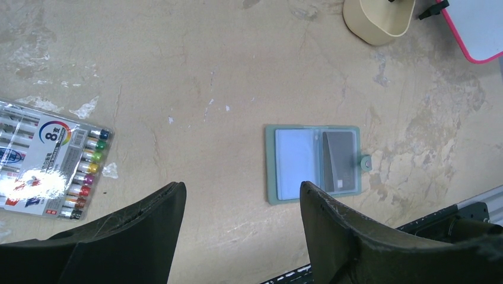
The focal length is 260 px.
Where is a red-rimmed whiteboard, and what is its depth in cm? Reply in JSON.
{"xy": [474, 16], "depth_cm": 42.8}
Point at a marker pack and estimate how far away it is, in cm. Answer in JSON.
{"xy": [54, 146], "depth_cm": 24.5}
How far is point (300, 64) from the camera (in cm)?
36.7
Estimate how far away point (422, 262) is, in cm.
4.4
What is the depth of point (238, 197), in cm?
32.3
